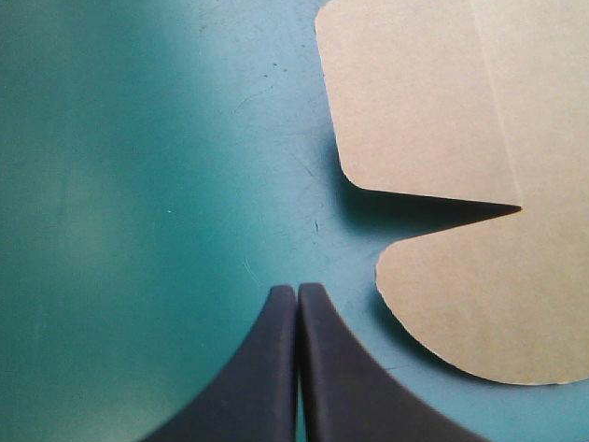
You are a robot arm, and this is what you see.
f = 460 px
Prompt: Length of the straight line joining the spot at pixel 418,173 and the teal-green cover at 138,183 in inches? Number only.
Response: 7.9

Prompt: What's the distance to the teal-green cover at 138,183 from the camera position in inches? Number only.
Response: 13.4

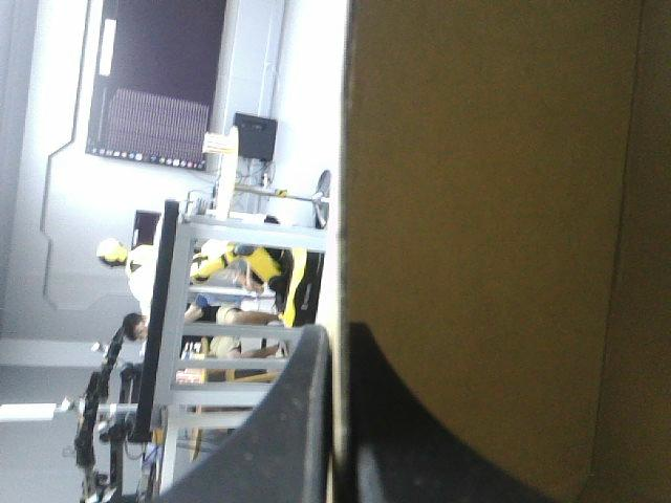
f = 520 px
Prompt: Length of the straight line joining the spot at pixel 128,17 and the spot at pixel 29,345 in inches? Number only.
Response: 123.3

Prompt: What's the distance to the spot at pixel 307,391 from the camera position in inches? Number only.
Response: 3.4

